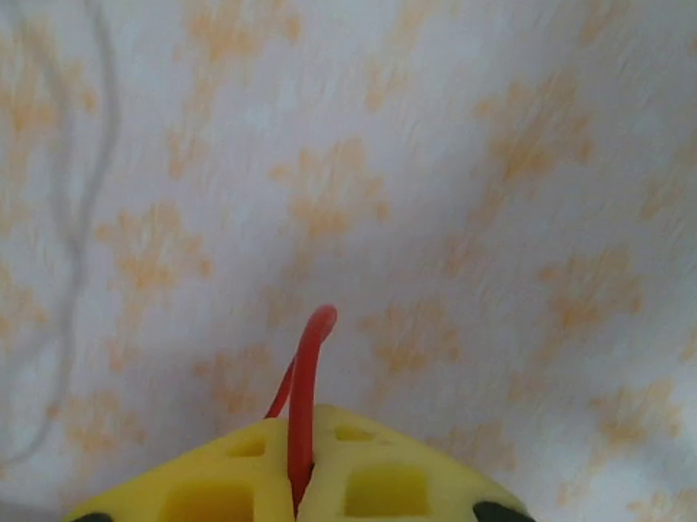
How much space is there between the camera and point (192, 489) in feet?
0.234

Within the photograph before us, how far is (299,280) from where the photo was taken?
0.289 m

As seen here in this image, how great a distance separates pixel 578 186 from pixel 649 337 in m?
0.102

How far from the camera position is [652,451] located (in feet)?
1.178

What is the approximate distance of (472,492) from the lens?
0.222 feet

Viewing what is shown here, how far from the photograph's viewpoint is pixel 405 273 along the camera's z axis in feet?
0.953

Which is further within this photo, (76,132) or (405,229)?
(405,229)

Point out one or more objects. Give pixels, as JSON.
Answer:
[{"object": "single red wire", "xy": [308, 367]}]

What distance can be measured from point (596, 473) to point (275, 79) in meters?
0.303

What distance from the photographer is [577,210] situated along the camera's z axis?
279 millimetres

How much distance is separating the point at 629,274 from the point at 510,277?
0.196ft

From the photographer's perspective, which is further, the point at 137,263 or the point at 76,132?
the point at 137,263

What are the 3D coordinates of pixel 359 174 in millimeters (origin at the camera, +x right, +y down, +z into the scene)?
(5, -40, 263)

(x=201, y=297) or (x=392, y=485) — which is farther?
(x=201, y=297)

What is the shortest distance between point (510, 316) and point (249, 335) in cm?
13.7

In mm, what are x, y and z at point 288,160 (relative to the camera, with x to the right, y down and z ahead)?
(-28, -46, 258)

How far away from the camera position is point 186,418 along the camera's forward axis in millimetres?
328

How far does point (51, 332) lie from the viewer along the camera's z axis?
0.295m
